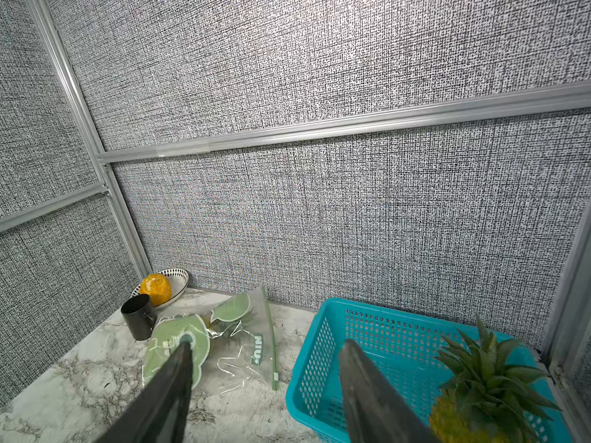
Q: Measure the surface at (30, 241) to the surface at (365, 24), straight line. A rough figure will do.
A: 100cm
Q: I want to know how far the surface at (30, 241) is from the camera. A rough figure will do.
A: 64cm
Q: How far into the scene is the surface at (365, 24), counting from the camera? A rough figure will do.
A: 46cm
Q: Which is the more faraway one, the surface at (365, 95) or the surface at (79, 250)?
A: The surface at (79, 250)
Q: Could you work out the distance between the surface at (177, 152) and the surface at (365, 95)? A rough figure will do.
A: 50cm
